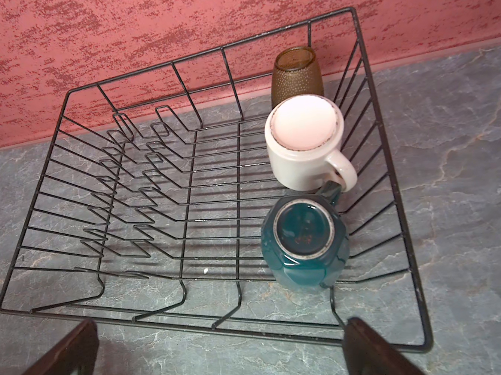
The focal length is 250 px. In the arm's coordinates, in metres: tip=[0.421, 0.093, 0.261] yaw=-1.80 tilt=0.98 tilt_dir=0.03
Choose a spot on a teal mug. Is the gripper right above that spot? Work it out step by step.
Teal mug: pixel (304, 233)
Spot straight below the gripper: (288, 328)
Error right in the image ≈ 0.036 m
Error up in the image ≈ 0.064 m
Image right, in the arm's axes = (cos(yaw), sin(yaw)) = (cos(-1.80), sin(-1.80)) = (-0.227, -0.974)
Image up, in the arm's axes = (-sin(yaw), cos(yaw)) = (0.974, -0.227)
Move = error right × image right + error up × image up = 0.036 × (-0.227, -0.974) + 0.064 × (0.974, -0.227) = (0.054, -0.050) m
Target = tip + move = (0.421, 0.093) + (0.054, -0.050) = (0.475, 0.043) m
Length of the move = √(0.054² + (-0.050)²) = 0.074 m
Lined up (within 0.02 m)? 0.074 ≥ 0.02, so no
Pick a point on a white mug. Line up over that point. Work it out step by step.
White mug: pixel (304, 123)
Spot straight below the gripper: (288, 328)
Error right in the image ≈ 0.054 m
Error up in the image ≈ 0.186 m
Image right, in the arm's axes = (cos(yaw), sin(yaw)) = (cos(-1.80), sin(-1.80)) = (-0.227, -0.974)
Image up, in the arm's axes = (-sin(yaw), cos(yaw)) = (0.974, -0.227)
Move = error right × image right + error up × image up = 0.054 × (-0.227, -0.974) + 0.186 × (0.974, -0.227) = (0.169, -0.095) m
Target = tip + move = (0.421, 0.093) + (0.169, -0.095) = (0.590, -0.002) m
Length of the move = √(0.169² + (-0.095)²) = 0.194 m
Lined up to begin with (within 0.02 m)? 0.194 ≥ 0.02, so no
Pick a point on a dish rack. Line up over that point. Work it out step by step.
Dish rack: pixel (155, 196)
Spot straight below the gripper: (288, 328)
Error right in the image ≈ -0.198 m
Error up in the image ≈ 0.192 m
Image right, in the arm's axes = (cos(yaw), sin(yaw)) = (cos(-1.80), sin(-1.80)) = (-0.227, -0.974)
Image up, in the arm's axes = (-sin(yaw), cos(yaw)) = (0.974, -0.227)
Move = error right × image right + error up × image up = -0.198 × (-0.227, -0.974) + 0.192 × (0.974, -0.227) = (0.232, 0.149) m
Target = tip + move = (0.421, 0.093) + (0.232, 0.149) = (0.653, 0.242) m
Length of the move = √(0.232² + 0.149²) = 0.276 m
Lined up to begin with (within 0.02 m)? 0.276 ≥ 0.02, so no
